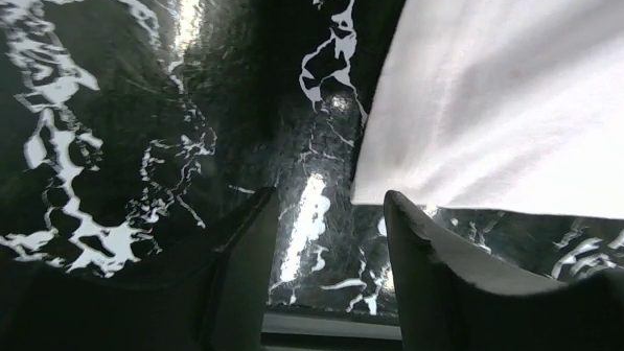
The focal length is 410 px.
What's the approach distance from the fingertips to the white cloth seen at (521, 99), in cm? Just the number. 3.1
Left or right of the gripper: the white cloth? right
